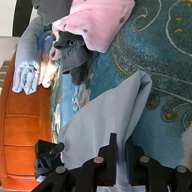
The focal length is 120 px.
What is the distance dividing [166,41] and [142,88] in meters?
0.07

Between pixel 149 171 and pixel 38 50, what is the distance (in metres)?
1.08

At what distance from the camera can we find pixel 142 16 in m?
0.16

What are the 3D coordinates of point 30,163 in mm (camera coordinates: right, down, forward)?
(-623, 568, 839)

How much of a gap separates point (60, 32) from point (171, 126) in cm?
31.5

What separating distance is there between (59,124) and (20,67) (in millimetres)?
543

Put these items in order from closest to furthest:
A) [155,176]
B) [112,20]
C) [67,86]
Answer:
[155,176] → [112,20] → [67,86]

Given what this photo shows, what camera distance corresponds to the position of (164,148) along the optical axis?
0.10 meters

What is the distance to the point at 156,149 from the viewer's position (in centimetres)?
11.3

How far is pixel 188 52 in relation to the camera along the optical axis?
3.55 inches

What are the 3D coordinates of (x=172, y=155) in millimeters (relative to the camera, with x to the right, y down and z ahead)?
(76, 61, 92)

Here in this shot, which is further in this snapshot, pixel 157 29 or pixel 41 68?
pixel 41 68

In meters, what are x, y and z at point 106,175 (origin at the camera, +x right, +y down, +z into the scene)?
(0.005, 0.051, 0.066)

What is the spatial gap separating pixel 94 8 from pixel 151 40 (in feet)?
0.45

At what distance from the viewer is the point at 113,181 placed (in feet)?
0.20

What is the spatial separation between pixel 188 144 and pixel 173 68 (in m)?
0.08

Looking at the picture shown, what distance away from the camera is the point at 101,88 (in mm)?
255

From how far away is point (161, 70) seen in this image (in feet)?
0.40

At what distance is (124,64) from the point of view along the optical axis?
18.9 cm

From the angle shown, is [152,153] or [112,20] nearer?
[152,153]

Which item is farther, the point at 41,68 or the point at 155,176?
the point at 41,68

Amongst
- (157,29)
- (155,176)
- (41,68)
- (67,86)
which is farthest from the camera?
(41,68)

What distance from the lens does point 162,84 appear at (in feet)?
0.39
